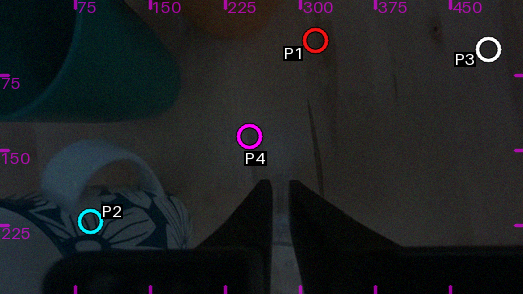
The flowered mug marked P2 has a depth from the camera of 10.3 centimeters.
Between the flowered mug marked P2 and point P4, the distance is 10.8 centimeters.
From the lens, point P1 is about 17.8 centimeters away.
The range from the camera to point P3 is 15.9 centimeters.
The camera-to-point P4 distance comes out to 18.5 centimeters.
